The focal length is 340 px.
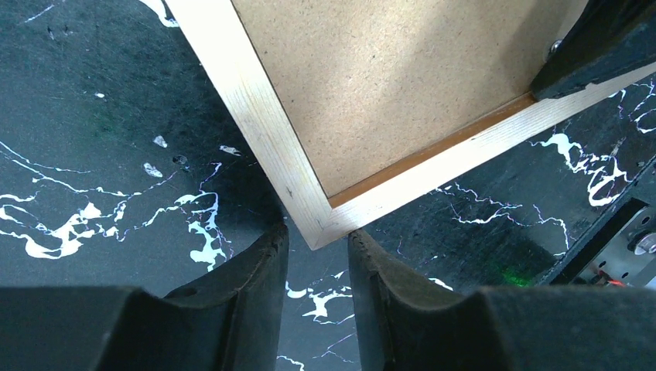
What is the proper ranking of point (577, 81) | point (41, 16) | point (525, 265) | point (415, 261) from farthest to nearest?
1. point (525, 265)
2. point (415, 261)
3. point (577, 81)
4. point (41, 16)

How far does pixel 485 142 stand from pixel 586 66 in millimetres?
41

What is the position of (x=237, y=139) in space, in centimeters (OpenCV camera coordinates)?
(-3.2, -1.8, 12.5)

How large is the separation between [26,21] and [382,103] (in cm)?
10.9

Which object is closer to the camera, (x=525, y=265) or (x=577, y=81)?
(x=577, y=81)

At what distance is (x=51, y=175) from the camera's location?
11.2 cm

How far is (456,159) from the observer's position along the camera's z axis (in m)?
0.136

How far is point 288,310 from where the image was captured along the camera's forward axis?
0.578 feet

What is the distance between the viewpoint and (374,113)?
12.3cm

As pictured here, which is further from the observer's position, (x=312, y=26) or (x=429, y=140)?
(x=429, y=140)

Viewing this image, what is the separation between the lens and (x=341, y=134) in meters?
0.124

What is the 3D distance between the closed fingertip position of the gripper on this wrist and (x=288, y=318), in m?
0.063

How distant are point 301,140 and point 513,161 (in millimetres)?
117

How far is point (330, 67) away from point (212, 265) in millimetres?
98

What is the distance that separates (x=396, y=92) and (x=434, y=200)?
69 mm

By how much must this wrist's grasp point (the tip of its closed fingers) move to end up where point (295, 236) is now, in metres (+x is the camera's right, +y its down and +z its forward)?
(-0.010, 0.004, 0.005)

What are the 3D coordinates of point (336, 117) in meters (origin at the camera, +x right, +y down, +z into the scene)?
(0.005, -0.026, 0.120)

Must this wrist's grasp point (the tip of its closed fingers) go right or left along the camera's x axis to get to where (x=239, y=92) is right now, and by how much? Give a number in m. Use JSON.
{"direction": "left", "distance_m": 0.023}

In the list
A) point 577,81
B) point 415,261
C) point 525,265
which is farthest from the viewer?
point 525,265

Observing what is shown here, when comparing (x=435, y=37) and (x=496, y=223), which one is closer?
(x=435, y=37)

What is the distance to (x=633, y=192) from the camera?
0.218 m

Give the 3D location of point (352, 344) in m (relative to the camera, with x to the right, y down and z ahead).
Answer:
(0.019, 0.097, 0.207)

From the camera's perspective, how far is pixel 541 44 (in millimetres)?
129

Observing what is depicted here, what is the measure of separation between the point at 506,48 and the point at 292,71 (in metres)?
0.083

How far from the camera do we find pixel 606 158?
0.626 ft

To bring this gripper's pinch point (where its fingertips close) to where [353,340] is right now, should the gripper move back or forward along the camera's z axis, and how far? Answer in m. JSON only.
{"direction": "forward", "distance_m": 0.057}

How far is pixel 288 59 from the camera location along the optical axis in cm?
10.6
